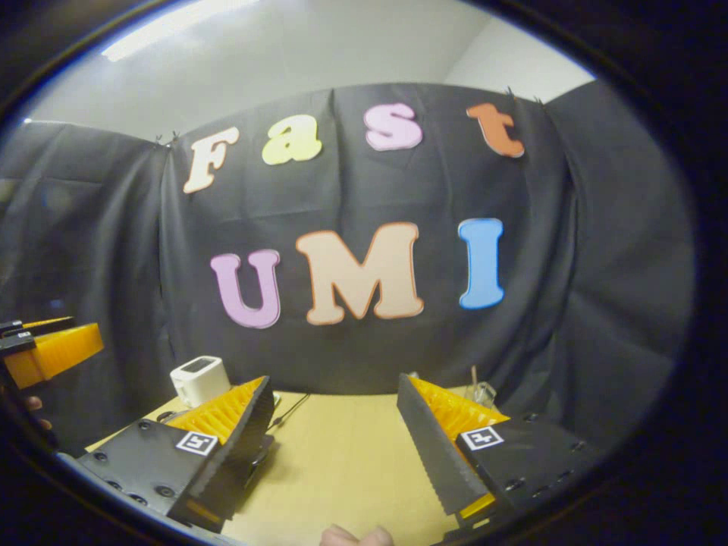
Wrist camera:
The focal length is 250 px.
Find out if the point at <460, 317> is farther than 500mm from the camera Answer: Yep.
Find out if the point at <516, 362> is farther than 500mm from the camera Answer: Yep.
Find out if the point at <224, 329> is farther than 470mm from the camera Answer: Yep.
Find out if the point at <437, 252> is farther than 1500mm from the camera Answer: Nope.
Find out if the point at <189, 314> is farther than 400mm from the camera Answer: Yep.
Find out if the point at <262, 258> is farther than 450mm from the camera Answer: Yep.
